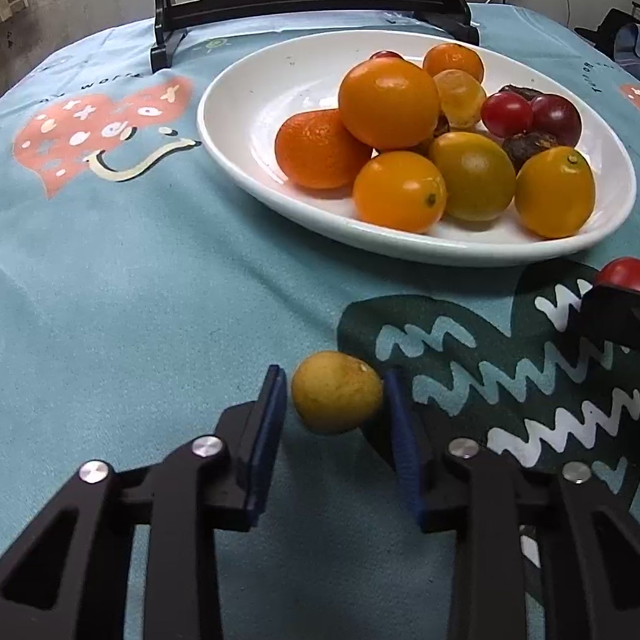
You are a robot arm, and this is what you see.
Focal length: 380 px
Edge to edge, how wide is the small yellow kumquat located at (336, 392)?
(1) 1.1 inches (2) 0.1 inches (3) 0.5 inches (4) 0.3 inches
(1) 1.1 inches
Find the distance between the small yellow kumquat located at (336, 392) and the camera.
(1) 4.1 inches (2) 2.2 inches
(1) 4.1 inches
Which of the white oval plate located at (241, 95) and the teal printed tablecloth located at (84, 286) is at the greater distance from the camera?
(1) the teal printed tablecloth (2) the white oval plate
(2) the white oval plate
